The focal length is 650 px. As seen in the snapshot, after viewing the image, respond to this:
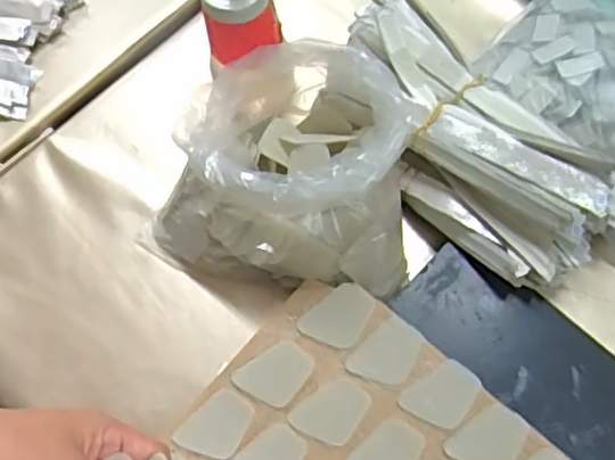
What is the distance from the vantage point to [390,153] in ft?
1.260

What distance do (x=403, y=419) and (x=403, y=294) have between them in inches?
3.34

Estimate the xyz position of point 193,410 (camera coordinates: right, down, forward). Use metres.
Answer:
(-0.076, 0.120, 0.431)

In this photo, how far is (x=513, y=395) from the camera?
0.422 metres

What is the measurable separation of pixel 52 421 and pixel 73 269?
0.618 feet

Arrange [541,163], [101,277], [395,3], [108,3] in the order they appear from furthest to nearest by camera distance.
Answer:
[108,3]
[101,277]
[395,3]
[541,163]

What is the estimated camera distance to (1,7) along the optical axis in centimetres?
54.3

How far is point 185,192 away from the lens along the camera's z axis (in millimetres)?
471

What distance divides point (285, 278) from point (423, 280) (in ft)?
0.320

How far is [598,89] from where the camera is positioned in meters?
0.449

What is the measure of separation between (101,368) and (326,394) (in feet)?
0.544

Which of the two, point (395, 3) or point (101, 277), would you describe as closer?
point (395, 3)

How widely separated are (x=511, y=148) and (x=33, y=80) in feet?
1.277

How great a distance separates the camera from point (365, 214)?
0.420 m

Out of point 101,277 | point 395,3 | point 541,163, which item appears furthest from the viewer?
point 101,277

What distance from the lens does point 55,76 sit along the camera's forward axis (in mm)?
546

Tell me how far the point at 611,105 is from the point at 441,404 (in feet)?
0.767

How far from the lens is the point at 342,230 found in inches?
16.48

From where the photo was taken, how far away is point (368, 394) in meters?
0.424

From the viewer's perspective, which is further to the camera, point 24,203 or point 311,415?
point 24,203

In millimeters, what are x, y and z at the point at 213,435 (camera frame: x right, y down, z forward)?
(-61, 134, 422)

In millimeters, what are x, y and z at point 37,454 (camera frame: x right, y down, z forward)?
(-129, 108, 310)

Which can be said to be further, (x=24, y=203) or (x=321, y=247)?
(x=24, y=203)
